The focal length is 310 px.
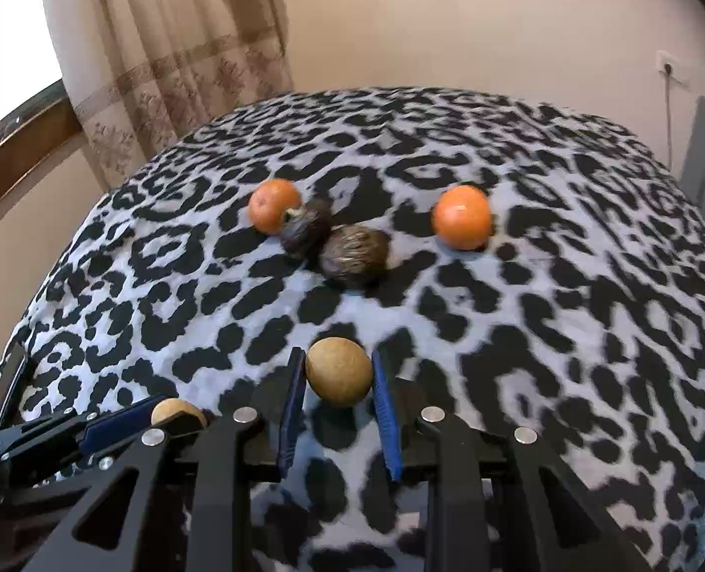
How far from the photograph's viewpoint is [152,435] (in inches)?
2.39

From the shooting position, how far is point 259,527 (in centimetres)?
10.0

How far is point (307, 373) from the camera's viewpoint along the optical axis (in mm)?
116

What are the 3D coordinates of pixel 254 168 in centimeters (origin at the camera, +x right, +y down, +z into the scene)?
(-9.7, -11.8, 28.0)

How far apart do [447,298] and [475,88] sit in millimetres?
1050

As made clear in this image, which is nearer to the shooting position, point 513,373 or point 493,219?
point 513,373

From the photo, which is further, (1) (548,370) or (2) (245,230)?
(2) (245,230)

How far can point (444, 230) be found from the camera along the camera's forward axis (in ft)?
0.581

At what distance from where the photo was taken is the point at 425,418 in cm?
7.9

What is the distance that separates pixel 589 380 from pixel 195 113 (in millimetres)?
904

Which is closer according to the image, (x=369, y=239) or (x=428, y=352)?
(x=428, y=352)

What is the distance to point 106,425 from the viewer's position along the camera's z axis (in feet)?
0.322

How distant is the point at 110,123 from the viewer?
0.443 metres

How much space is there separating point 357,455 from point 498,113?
1.300ft

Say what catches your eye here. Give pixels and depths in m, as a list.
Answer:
- tan round fruit (339, 376): 0.111 m
- black-and-white leopard-print cloth (563, 303): 0.148 m
- patterned curtain (180, 55): 0.542 m

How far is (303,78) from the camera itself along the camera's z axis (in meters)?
1.041

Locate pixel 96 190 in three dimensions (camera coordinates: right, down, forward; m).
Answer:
(-0.649, -0.244, 0.551)

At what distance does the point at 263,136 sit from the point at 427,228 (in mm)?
266
